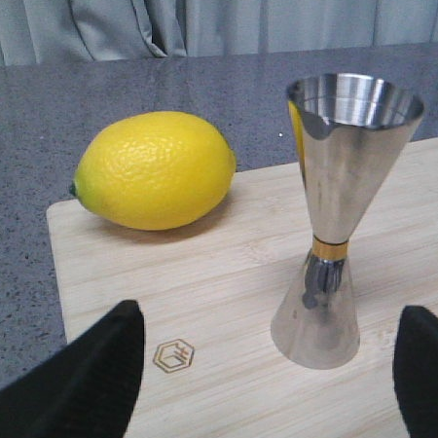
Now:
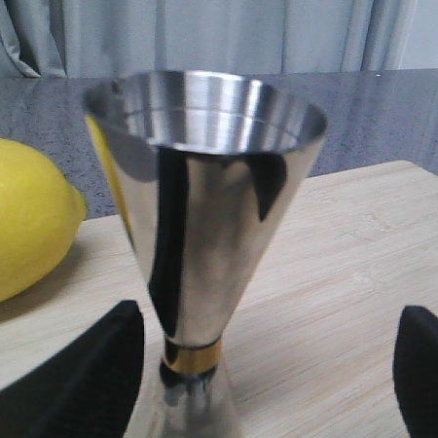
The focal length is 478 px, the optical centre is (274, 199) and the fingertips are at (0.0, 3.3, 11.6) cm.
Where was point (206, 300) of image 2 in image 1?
[345, 211]
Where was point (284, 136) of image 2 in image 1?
[396, 115]
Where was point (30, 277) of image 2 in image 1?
[204, 209]
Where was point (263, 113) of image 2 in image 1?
[383, 100]
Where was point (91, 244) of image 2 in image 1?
[234, 191]
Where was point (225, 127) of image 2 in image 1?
[358, 108]
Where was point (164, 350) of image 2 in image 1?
[312, 244]
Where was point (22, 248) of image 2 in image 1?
[203, 189]
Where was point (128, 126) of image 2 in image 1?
[305, 107]
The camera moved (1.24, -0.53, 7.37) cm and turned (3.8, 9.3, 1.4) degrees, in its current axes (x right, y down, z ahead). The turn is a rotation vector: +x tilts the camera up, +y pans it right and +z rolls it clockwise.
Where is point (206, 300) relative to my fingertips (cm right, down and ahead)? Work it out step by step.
Match in image 1: (345, 211)
Lens distortion: small
Without the rotation = (345, 211) rotated by (-3.8, -9.3, -1.4) degrees = (268, 242)
Disparity in x = 268 - 206 = 62 px
Pixels from centre = 268 - 274 = -6 px
Depth = (focal length * move right - pixels from centre * move ahead) / disparity = (478 * 1.24 - (-6) * 7.37) / 62 = (592.72 - (-44.22)) / 62 = 636.94 / 62 = 10.3 cm
Right of the camera = (x - centre x) * depth / focal length = (206 - 274) * 10.3 / 478 = -1.5 cm
Down from the camera = (y - centre y) * depth / focal length = (300 - 199) * 10.3 / 478 = 2.2 cm
Offset = (right, down, depth) - fingertips = (-1.5, 2.2, 10.3) - (0.0, 3.3, 11.6) = (-1.5, -1.1, -1.3) cm
Would the fingertips close on that exact spot? maybe
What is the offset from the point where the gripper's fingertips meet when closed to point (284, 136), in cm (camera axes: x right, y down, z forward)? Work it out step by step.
Match in image 1: (396, 115)
Lens distortion: small, but the point shifts too little to triangulate reliably
Depth by eye ≈ 10.3 cm
Right of the camera = (x - centre x) * depth / focal length = (284 - 274) * 10.3 / 478 = 0.2 cm
Down from the camera = (y - centre y) * depth / focal length = (136 - 199) * 10.3 / 478 = -1.4 cm
Offset = (right, down, depth) - fingertips = (0.2, -1.4, 10.3) - (0.0, 3.3, 11.6) = (0.2, -4.7, -1.3) cm
Would the fingertips close on that exact spot? no
